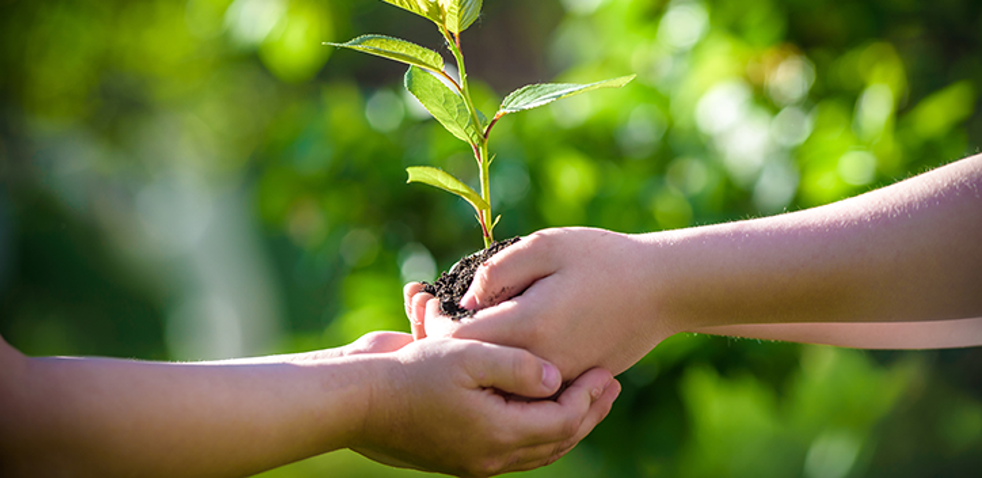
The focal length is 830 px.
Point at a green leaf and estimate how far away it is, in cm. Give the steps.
Pixel: (554, 93)
Opposite edges: (502, 103), (635, 75)
Span in the image = √((635 - 502)² + (103 - 75)²) = 136 px
True span ≈ 6.2 cm
Distance from the camera = focal length × true span / span in the image = 830 × 6.2 / 136 = 37.8 cm
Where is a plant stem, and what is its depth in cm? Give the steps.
Pixel: (482, 139)
Opposite edges: (444, 27), (493, 242)
Span in the image = √((493 - 444)² + (242 - 27)²) = 221 px
True span ≈ 10.6 cm
Distance from the camera = focal length × true span / span in the image = 830 × 10.6 / 221 = 39.8 cm
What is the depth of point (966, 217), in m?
0.370
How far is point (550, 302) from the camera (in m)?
0.375
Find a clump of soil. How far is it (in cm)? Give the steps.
Pixel: (461, 280)
Opposite edges: (440, 310), (512, 238)
Span in the image = √((512 - 440)² + (310 - 238)²) = 102 px
True span ≈ 5.0 cm
Distance from the camera = focal length × true span / span in the image = 830 × 5.0 / 102 = 40.7 cm
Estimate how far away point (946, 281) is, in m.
0.380
